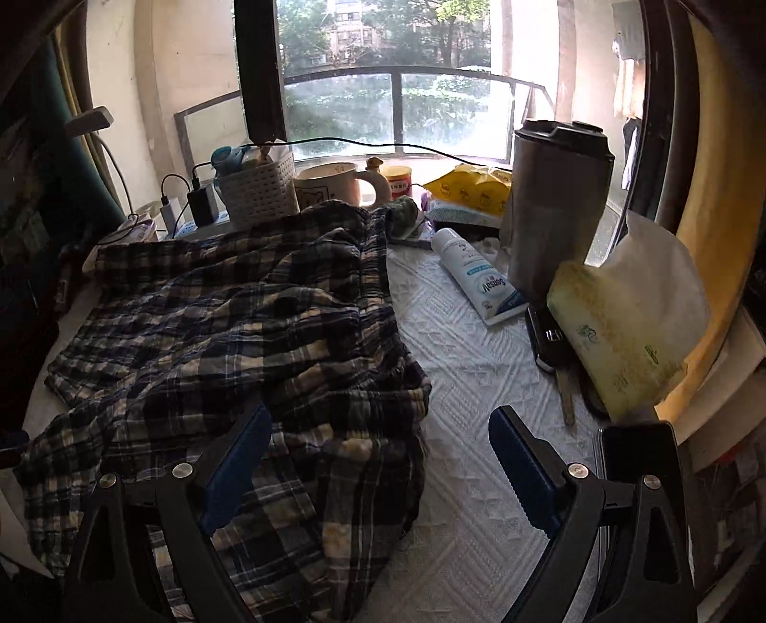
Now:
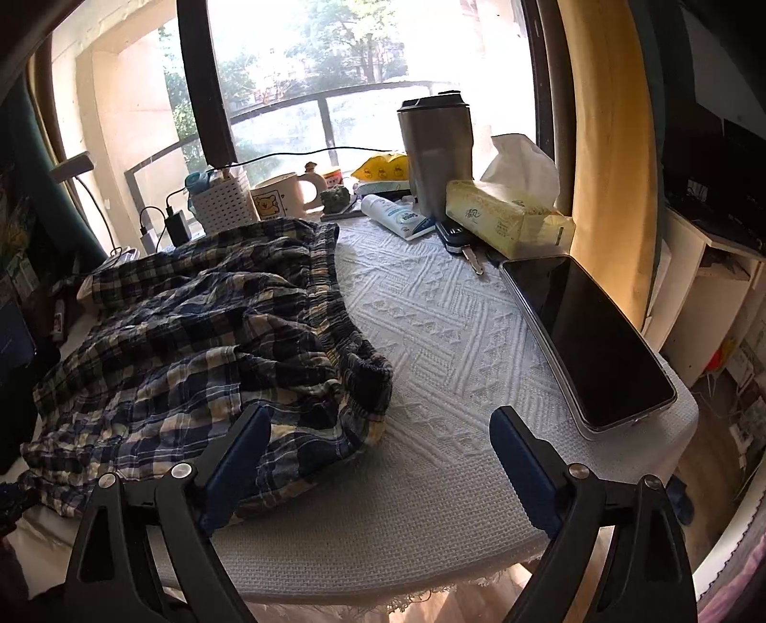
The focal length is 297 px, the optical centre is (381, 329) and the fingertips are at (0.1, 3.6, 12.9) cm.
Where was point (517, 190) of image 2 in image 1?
[648, 316]
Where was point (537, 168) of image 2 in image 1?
[683, 301]
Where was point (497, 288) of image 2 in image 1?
[582, 451]
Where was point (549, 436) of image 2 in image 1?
out of view
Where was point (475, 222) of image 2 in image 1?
[587, 346]
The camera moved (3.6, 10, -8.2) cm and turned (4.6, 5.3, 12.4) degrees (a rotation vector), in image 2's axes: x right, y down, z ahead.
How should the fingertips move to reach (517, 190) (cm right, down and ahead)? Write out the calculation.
Match in image 1: (648, 316)
Lens distortion: too large to triangulate
Depth: about 24.3 cm
Right of the camera: about 13.3 cm
Down from the camera: about -13.5 cm
Offset = (right, down, depth) - fingertips = (13.3, -13.5, 24.3) - (0.1, 3.6, 12.9) = (13.2, -17.1, 11.4) cm
Between the fingers? no
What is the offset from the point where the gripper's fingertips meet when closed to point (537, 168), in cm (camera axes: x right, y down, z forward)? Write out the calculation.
Match in image 1: (683, 301)
Lens distortion: too large to triangulate
Depth: about 21.8 cm
Right of the camera: about 14.6 cm
Down from the camera: about -14.9 cm
Offset = (right, down, depth) - fingertips = (14.6, -14.9, 21.8) - (0.1, 3.6, 12.9) = (14.5, -18.5, 8.9) cm
Between the fingers? no
